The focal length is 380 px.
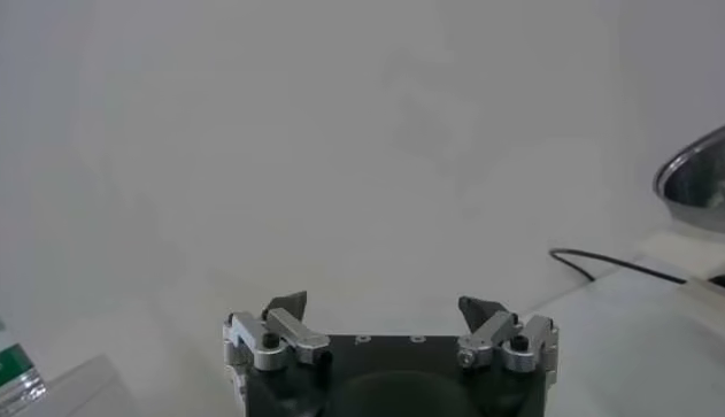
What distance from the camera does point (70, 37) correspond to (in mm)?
564

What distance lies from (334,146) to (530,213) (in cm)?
35.2

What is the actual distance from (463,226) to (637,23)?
0.431 metres

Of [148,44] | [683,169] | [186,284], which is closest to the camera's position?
[683,169]

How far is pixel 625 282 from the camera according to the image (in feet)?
2.028

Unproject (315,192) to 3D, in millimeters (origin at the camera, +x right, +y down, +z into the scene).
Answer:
(-77, -26, 623)

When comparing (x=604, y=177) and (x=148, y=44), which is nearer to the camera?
(x=148, y=44)

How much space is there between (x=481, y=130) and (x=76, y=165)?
650 mm

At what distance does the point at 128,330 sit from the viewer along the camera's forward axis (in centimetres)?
63.1

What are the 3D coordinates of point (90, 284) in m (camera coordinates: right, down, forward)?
(-0.449, 0.125, 0.617)

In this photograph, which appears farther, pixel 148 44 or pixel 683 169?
pixel 148 44

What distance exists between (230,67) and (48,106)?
28.2 centimetres

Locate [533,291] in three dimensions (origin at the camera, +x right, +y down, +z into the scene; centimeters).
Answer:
(30.6, 14.8, 67.3)

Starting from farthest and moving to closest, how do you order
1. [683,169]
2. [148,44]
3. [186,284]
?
1. [186,284]
2. [148,44]
3. [683,169]

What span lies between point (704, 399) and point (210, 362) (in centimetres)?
66.9

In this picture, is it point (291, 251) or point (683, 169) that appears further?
point (291, 251)

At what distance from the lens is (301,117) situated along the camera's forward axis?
604 millimetres

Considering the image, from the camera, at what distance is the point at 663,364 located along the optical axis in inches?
16.99

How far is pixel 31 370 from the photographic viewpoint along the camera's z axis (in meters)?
0.496

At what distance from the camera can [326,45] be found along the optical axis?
59.1 centimetres

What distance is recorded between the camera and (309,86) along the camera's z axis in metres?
0.598

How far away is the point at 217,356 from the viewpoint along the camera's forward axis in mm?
649

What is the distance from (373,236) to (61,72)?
1.773ft
